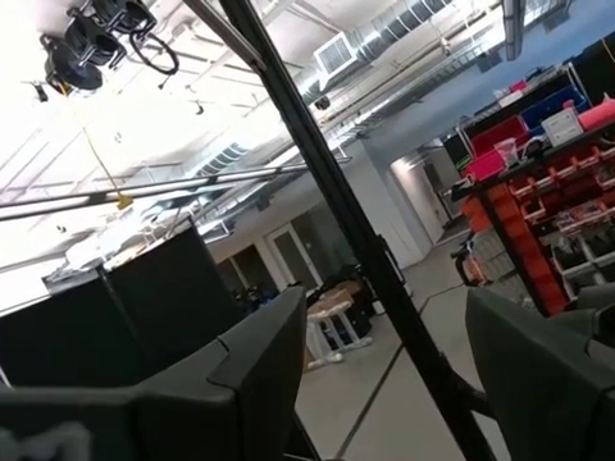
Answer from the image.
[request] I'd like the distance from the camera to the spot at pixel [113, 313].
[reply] Roughly 2.1 metres.
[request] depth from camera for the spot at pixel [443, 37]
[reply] Roughly 4.4 metres.
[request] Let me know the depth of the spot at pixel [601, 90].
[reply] Roughly 3.8 metres.
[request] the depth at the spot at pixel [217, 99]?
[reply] Roughly 4.2 metres.
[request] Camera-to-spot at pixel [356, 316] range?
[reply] Roughly 5.2 metres.
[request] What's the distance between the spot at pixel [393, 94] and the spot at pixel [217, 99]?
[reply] Roughly 2.1 metres.
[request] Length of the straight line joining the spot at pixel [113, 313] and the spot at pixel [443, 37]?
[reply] Roughly 4.2 metres.
